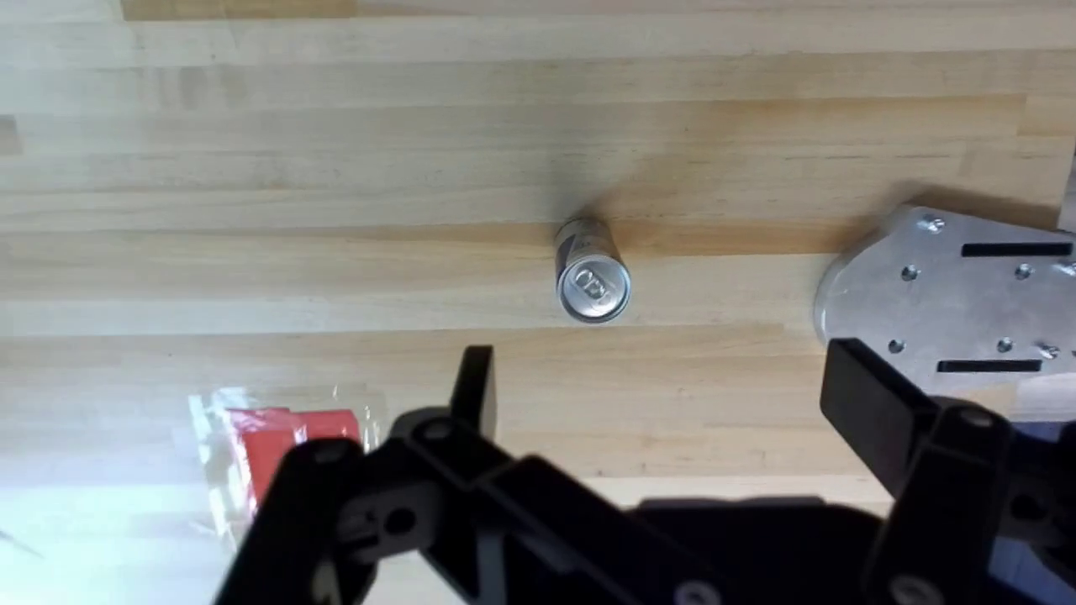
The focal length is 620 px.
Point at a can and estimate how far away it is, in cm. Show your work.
Pixel: (592, 271)
Endpoints: (557, 271), (626, 269)
Span in pixels = sqrt((626 - 557)**2 + (271 - 269)**2) = 69 px
Real span ~ 4.9 cm
Depth = focal length * real span / span in pixels = 620 * 4.9 / 69 = 44.0 cm
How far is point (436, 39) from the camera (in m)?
0.499
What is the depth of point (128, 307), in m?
0.581
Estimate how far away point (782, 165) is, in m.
0.529
